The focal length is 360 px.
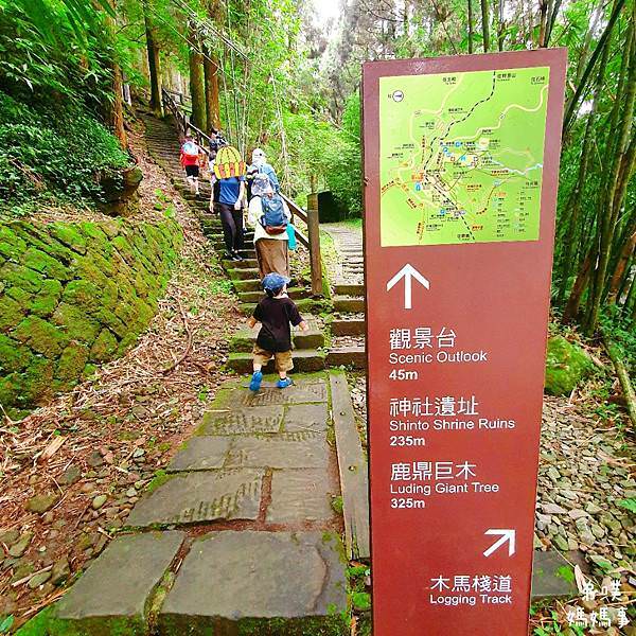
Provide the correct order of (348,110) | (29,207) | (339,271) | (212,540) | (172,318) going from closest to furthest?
(212,540) < (29,207) < (172,318) < (339,271) < (348,110)

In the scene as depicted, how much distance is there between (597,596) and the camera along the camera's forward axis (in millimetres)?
1738

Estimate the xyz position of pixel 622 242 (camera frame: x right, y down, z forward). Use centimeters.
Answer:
(310, -77, 370)

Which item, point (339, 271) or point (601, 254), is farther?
point (339, 271)

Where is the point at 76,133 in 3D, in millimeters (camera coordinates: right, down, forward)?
(-3112, -2387, 4688)

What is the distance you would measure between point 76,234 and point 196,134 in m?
8.60

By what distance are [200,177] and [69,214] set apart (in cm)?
586

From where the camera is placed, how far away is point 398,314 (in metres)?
1.18

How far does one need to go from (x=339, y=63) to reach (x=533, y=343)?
1032 inches

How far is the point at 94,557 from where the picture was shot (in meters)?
1.83

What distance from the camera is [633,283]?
3.93 metres

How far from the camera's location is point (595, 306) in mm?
3842

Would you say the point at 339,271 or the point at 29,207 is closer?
the point at 29,207

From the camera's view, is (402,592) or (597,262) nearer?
(402,592)

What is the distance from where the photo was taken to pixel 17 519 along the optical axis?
208 centimetres

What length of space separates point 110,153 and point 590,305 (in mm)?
6389

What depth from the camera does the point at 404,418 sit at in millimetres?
1220

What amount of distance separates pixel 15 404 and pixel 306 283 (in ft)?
11.3

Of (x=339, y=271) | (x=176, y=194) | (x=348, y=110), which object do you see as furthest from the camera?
(x=348, y=110)

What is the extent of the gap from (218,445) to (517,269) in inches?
89.3

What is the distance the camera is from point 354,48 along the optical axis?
2136cm

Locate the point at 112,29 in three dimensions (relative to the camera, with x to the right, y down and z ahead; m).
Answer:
(-3.22, -4.53, 5.70)

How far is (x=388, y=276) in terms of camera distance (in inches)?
45.8
